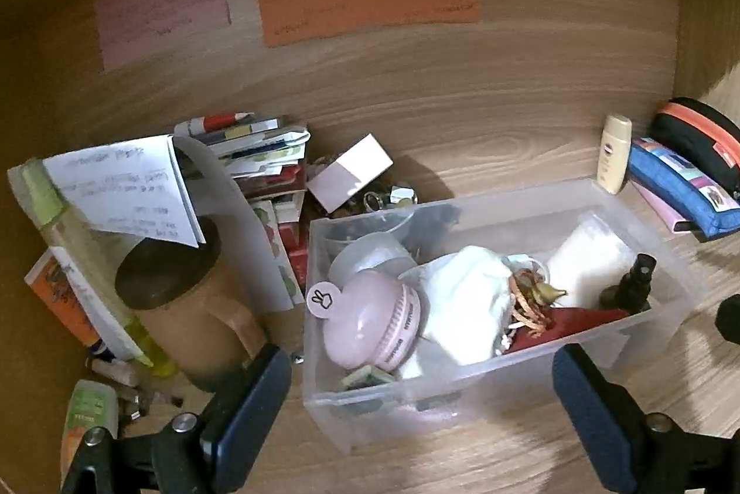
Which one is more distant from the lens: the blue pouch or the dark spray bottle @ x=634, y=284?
Of the blue pouch and the dark spray bottle @ x=634, y=284, the one farther from the camera is the blue pouch.
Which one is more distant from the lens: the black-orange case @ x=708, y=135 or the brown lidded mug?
Of the black-orange case @ x=708, y=135 and the brown lidded mug, the one farther from the camera is the black-orange case.
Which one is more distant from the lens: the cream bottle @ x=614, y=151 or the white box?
Of the cream bottle @ x=614, y=151 and the white box, the one farther from the camera is the cream bottle.
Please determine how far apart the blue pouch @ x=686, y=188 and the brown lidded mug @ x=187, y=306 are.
As the crow flies, the blue pouch to the brown lidded mug is 0.47 metres.
